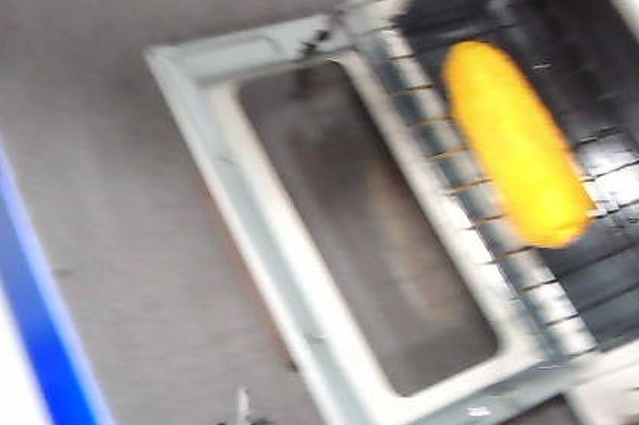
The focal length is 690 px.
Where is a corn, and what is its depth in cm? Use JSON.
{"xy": [514, 142], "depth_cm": 39.3}
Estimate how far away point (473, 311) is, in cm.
46.9
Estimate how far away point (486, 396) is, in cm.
44.4
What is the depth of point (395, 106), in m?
0.488
